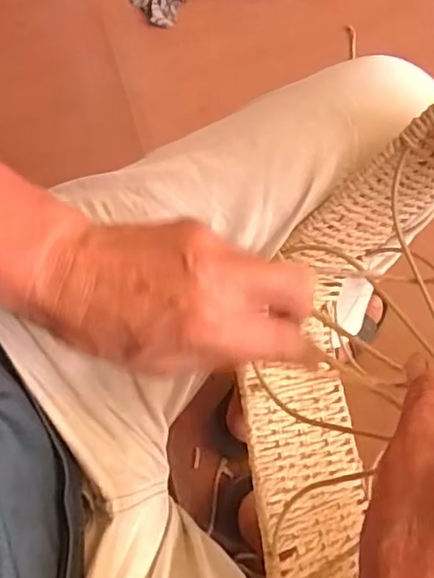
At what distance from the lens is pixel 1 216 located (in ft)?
1.03

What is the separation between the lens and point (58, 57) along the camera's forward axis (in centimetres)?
97.5

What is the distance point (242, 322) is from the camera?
0.980 ft

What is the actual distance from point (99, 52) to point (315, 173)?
0.74 metres

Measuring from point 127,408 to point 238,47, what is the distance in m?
0.75

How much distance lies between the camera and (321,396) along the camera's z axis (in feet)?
1.57

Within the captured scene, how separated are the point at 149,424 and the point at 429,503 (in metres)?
0.22

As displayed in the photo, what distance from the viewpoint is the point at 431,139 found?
0.34 meters

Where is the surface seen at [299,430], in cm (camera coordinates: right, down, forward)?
(6.3, 9.8, 44.9)

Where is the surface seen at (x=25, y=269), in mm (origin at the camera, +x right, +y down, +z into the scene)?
(-95, -13, 310)

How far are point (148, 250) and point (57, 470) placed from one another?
0.14m

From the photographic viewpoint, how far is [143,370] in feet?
1.07

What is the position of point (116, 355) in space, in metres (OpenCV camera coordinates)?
(-0.049, 0.030, 0.315)

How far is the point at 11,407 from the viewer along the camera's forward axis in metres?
0.35

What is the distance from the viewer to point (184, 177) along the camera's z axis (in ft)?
1.27

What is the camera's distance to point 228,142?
1.259 ft
